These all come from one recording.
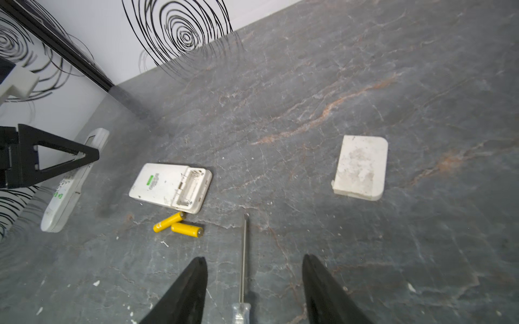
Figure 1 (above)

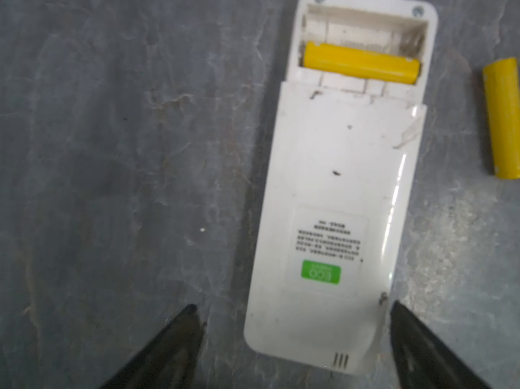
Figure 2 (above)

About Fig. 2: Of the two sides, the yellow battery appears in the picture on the right.
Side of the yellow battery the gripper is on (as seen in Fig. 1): right
